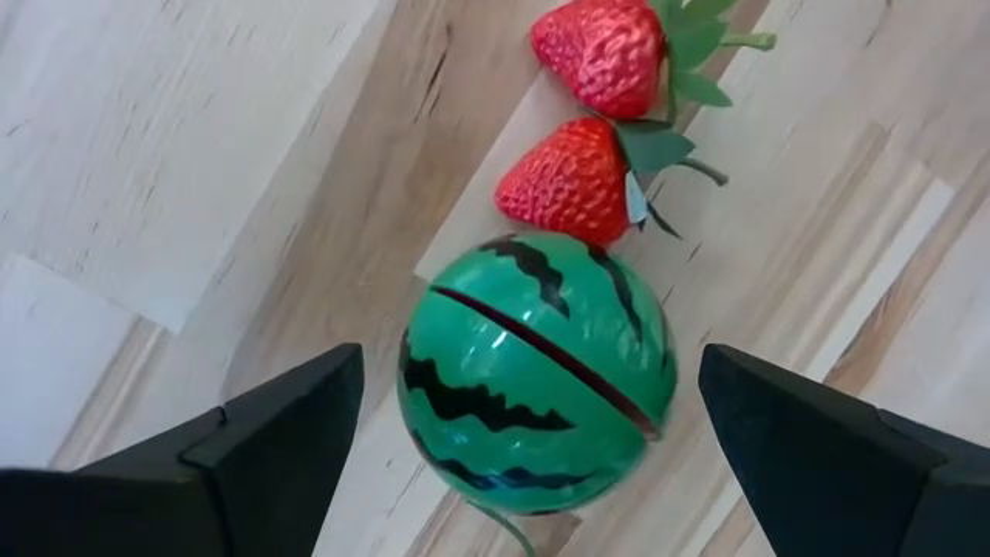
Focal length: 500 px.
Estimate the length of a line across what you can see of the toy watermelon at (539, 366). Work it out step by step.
Physical size: about 5.6 cm
Edges: (436, 470), (632, 274)
Apparent size = sqrt((632 - 436)^2 + (470 - 274)^2) = 277 px
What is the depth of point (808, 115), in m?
0.15
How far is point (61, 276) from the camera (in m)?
0.13
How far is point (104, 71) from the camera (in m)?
0.12
